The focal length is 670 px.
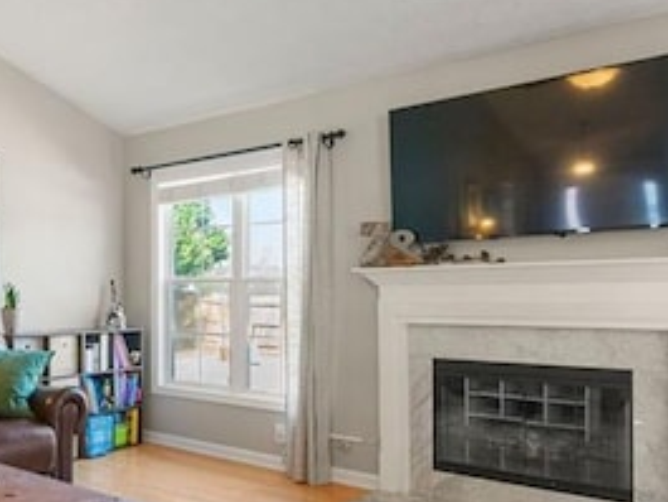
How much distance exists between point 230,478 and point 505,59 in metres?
2.75

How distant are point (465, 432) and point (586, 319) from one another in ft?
2.77

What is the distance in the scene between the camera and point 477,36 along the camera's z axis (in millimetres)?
3744

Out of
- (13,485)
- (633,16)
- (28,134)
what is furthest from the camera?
(28,134)

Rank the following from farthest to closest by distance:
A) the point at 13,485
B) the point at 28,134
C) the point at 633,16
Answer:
the point at 28,134 > the point at 633,16 > the point at 13,485

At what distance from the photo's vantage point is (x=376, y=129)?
163 inches

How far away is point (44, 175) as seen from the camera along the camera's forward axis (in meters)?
4.45

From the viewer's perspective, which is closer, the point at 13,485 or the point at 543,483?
the point at 13,485

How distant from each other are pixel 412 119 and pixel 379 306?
104 cm

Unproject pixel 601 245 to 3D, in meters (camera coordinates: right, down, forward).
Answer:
(1.17, 0.00, 3.63)

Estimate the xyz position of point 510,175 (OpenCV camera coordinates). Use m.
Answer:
(0.80, -0.36, 3.73)

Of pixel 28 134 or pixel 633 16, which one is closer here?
pixel 633 16

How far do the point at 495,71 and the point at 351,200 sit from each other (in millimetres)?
970

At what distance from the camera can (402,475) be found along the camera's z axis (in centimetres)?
390

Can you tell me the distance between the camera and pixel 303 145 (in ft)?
14.0

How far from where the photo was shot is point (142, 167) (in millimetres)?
4992

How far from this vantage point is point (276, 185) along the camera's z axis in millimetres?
4520

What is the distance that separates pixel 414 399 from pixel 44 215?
2715 millimetres

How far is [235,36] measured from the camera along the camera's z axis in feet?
12.5

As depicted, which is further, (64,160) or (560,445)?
(64,160)

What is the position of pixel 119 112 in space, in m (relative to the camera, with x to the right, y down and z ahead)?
(-1.57, -1.02, 4.77)

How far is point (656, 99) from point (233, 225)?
241 centimetres

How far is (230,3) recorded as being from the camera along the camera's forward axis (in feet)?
11.6
